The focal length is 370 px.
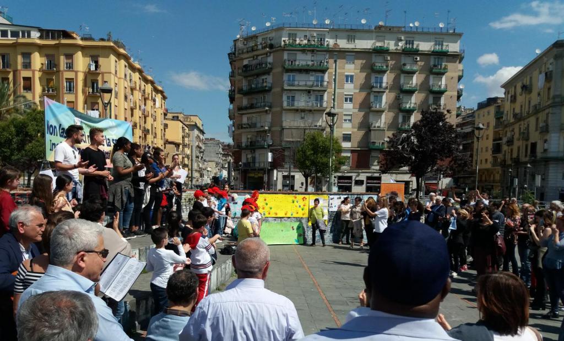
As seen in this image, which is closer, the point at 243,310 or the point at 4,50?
the point at 243,310

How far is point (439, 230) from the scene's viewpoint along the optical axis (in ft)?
35.9

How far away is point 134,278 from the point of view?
3.11 m

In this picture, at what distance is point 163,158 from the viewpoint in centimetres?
966

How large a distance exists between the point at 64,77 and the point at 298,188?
36364 mm

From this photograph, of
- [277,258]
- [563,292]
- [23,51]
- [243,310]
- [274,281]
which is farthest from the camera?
[23,51]

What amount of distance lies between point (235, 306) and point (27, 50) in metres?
61.9

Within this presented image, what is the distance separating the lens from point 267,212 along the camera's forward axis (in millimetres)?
14633

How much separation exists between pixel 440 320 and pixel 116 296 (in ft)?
8.02

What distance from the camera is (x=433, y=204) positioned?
12.1m

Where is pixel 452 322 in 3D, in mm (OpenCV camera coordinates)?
(2915, 2595, 6293)

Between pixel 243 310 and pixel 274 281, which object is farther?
pixel 274 281

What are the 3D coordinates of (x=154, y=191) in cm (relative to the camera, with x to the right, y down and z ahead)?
(-311, 50, 898)

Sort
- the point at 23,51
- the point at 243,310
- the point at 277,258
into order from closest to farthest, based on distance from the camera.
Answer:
the point at 243,310 < the point at 277,258 < the point at 23,51

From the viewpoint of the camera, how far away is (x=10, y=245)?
127 inches

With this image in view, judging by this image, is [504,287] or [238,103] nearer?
[504,287]

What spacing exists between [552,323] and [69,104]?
57546 mm

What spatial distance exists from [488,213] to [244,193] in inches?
347

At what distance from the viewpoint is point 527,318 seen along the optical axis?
2.68m

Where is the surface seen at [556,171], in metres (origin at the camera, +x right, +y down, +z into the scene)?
(36.46, 0.11, 48.97)

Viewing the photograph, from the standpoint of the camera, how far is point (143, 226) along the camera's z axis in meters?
10.1

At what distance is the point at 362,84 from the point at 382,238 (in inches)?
2236

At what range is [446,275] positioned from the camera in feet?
4.20
